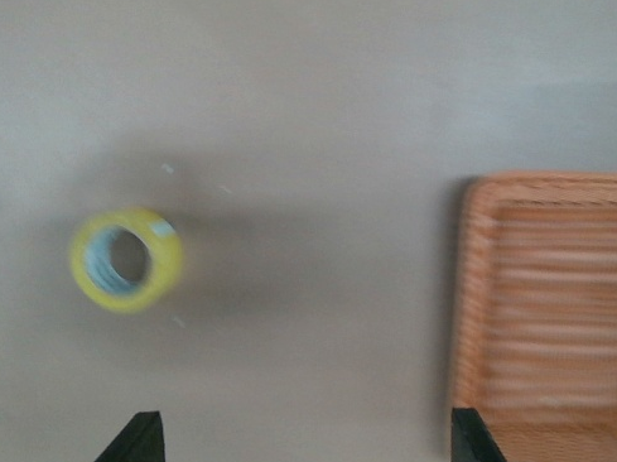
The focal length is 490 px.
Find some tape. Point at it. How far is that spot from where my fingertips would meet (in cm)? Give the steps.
Where the fingertips would meet: pixel (307, 418), depth ≈ 16.4 cm
Tape: pixel (119, 294), depth ≈ 53.5 cm
Forward = object depth - fingertip depth = 53.5 - 16.4 = 37.1 cm
Right of the fingertips ≈ -23.2 cm
Down from the fingertips ≈ 0.0 cm
Total distance = √(forward² + right² + down²) = √(37.1² + (-23.2)² + 0.0²) = 43.8 cm
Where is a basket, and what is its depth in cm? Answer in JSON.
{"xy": [587, 270], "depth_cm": 53.7}
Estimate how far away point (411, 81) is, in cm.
51.8
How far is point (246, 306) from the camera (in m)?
0.574
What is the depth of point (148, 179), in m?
0.558
